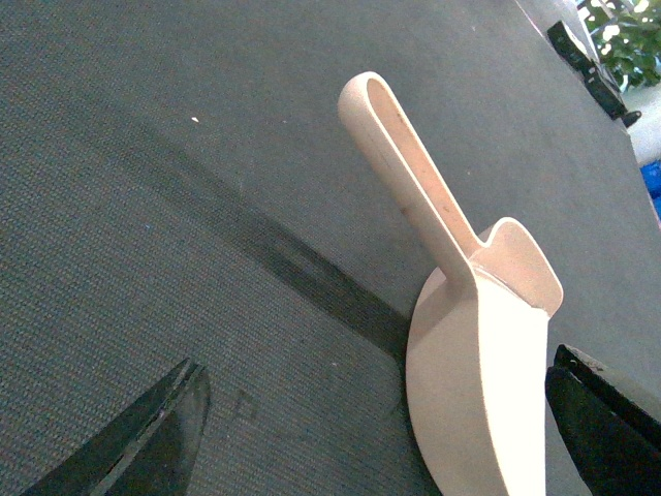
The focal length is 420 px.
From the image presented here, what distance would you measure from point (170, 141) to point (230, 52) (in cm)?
9.8

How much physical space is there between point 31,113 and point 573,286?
0.549 m

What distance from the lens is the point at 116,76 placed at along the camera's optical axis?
21.9 cm

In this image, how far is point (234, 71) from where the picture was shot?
27.6 cm

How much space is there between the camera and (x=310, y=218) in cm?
26.5

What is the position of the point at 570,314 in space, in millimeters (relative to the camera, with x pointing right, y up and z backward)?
(262, -70, -467)

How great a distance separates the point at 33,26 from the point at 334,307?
211 millimetres

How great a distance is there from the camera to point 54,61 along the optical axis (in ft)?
0.660

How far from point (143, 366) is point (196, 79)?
6.92 inches

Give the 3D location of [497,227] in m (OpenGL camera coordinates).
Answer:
(0.105, 0.017, -0.276)

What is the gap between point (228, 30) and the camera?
28.9 centimetres

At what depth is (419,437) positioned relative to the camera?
8.44 inches

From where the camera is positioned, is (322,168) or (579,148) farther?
(579,148)

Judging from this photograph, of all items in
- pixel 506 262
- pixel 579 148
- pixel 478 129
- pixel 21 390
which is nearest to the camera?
pixel 21 390

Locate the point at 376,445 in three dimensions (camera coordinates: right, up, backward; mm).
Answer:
(19, -107, -226)

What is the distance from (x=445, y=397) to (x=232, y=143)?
18.8cm

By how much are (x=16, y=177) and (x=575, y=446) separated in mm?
218

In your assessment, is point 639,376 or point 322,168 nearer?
point 322,168

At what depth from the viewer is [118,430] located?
74 mm

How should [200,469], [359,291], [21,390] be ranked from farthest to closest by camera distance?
1. [359,291]
2. [200,469]
3. [21,390]

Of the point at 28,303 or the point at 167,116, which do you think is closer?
the point at 28,303

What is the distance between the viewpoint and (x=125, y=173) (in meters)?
0.200

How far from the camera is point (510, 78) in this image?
71.0 cm
